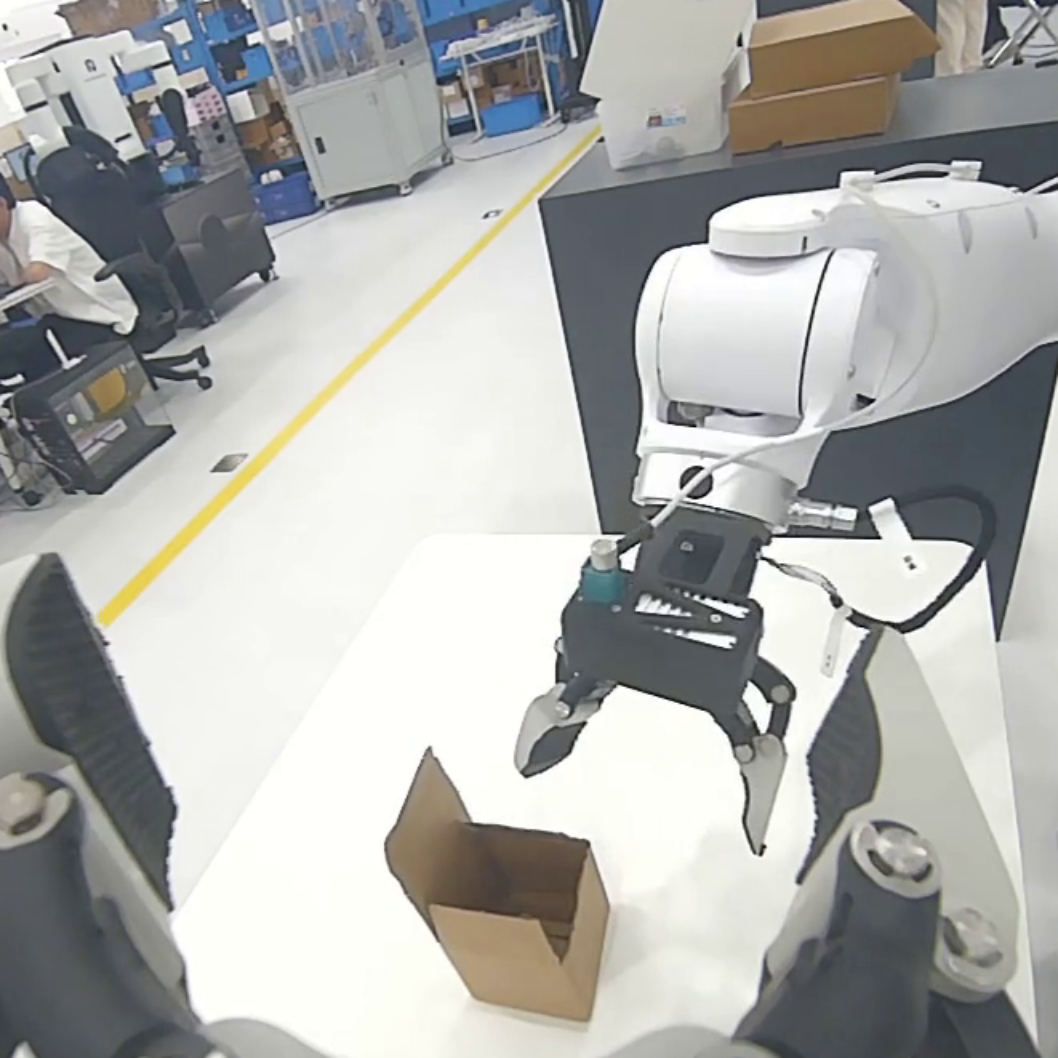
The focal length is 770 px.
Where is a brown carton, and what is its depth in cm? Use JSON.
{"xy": [839, 109], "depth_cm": 101.5}
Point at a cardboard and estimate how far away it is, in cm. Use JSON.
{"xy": [525, 961], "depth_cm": 45.7}
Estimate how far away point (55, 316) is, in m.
3.112
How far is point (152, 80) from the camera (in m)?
4.996
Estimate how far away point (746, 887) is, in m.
0.521
